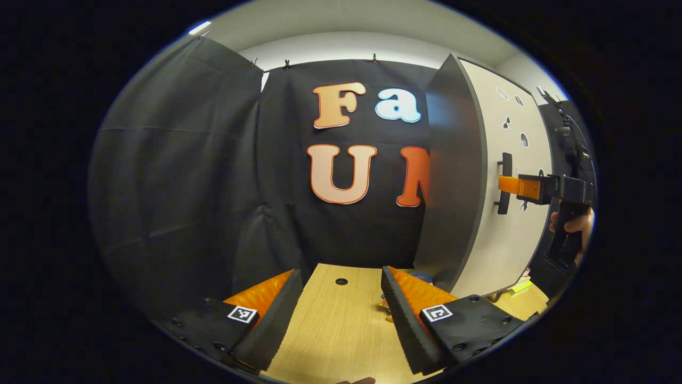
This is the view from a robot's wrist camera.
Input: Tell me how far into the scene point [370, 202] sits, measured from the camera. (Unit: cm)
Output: approximately 76.2 centimeters
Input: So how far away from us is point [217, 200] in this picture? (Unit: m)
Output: approximately 0.549 meters
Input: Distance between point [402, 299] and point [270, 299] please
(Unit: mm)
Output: approximately 90 millimeters
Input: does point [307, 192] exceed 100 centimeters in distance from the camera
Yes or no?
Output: no
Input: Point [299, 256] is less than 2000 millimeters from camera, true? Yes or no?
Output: yes
